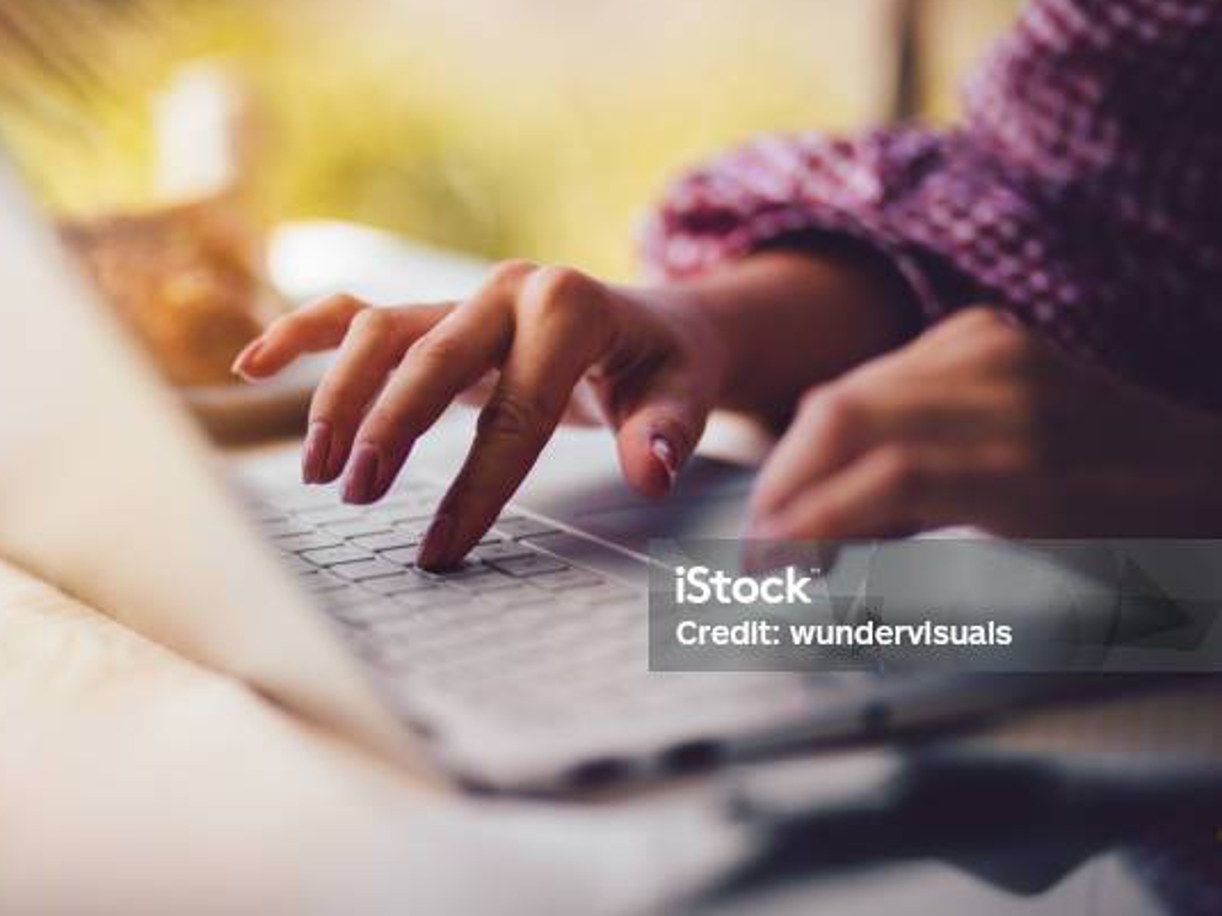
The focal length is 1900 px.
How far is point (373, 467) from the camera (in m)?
0.646
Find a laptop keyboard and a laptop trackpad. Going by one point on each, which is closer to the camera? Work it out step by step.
Laptop keyboard: pixel (501, 624), depth ≈ 57.4 cm
Laptop trackpad: pixel (620, 508), depth ≈ 70.5 cm
Comparison: 57.4 < 70.5
Closer to the camera: laptop keyboard
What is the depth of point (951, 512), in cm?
68.7
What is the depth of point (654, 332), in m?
0.765
